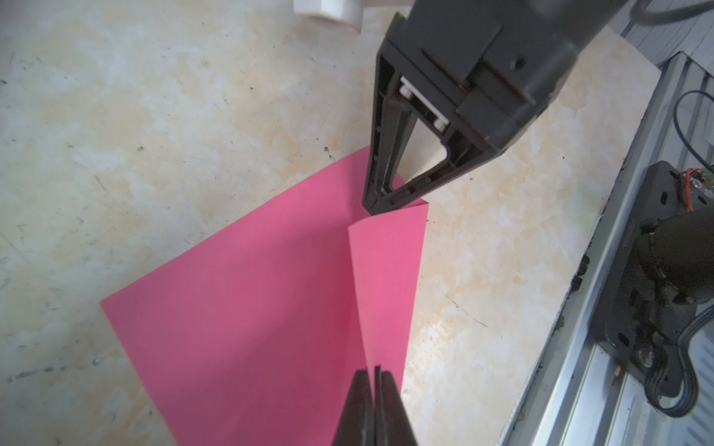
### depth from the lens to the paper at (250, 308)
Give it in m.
approximately 0.141 m

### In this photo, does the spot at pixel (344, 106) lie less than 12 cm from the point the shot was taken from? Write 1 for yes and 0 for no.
0

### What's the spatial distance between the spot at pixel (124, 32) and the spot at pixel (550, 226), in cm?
approximately 34.2 cm

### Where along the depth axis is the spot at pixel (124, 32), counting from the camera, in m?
approximately 0.170 m

